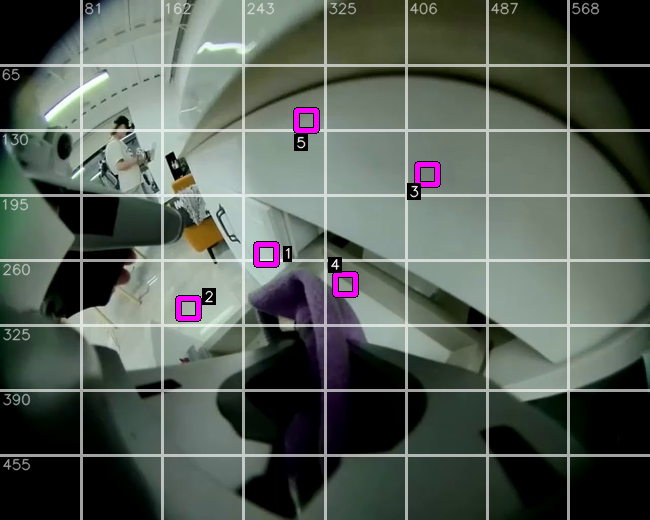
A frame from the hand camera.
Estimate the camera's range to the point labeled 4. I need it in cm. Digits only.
23.2

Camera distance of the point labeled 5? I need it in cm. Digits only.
6.5

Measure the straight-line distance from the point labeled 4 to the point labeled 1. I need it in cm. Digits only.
16.2

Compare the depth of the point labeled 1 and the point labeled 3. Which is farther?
point labeled 1

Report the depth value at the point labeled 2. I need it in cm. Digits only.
81.8

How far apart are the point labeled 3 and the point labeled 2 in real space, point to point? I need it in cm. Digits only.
129.9

